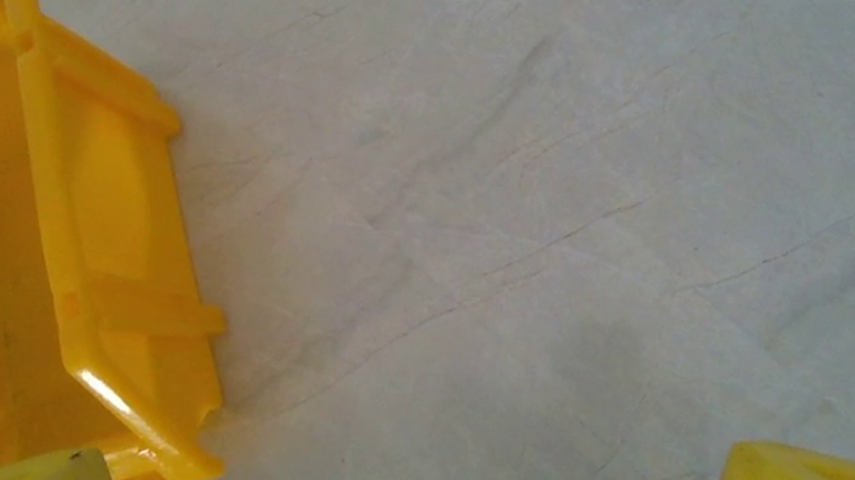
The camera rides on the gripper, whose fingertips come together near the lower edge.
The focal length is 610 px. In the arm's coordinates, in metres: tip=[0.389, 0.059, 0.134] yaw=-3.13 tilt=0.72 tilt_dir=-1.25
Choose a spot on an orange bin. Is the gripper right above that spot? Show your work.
Orange bin: pixel (64, 326)
Where the gripper would land: (507, 425)
Offset right in the image ≈ -0.113 m
Offset up in the image ≈ 0.030 m
Image right, in the arm's axes = (cos(yaw), sin(yaw)) = (cos(-3.13), sin(-3.13)) = (-1.000, -0.012)
Image up, in the arm's axes = (-sin(yaw), cos(yaw)) = (0.012, -1.000)
Move = offset right × image right + offset up × image up = -0.113 × (-1.000, -0.012) + 0.030 × (0.012, -1.000) = (0.113, -0.029) m
Goal = tip + move = (0.389, 0.059) + (0.113, -0.029) = (0.502, 0.030) m
Distance to move = √(0.113² + (-0.029)²) = 0.117 m
Lined up (within 0.02 m)? 0.117 ≥ 0.02, so no
